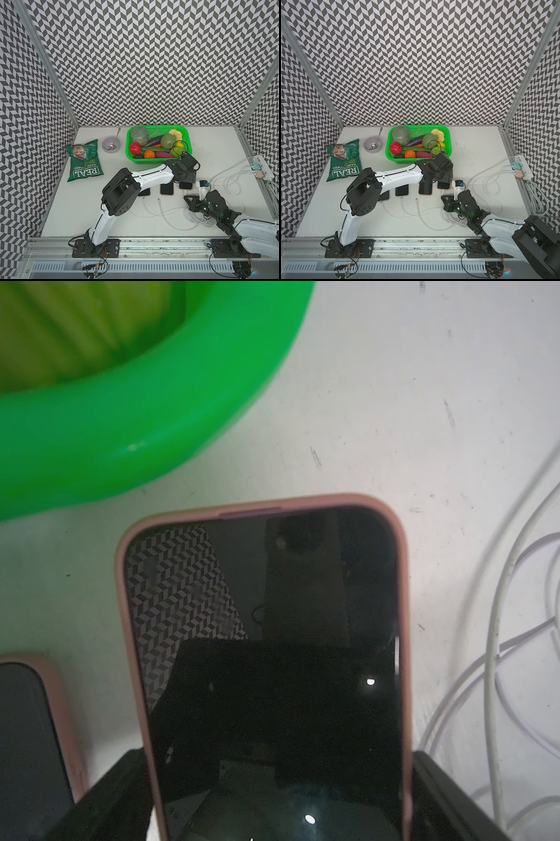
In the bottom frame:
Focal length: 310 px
Subtracting the depth of the point at [380, 669] from that of the point at [333, 454] gives 8.5 cm.
Measured from the camera, the point at [368, 327] is 19.6 cm away.
The direct distance between the point at [380, 669] and the point at [325, 384] works out to 14.9 cm.
In camera coordinates, the point at [325, 384] has a depth of 17.9 cm.
As far as I can tell, the point at [84, 791] is 11.6 cm from the camera.
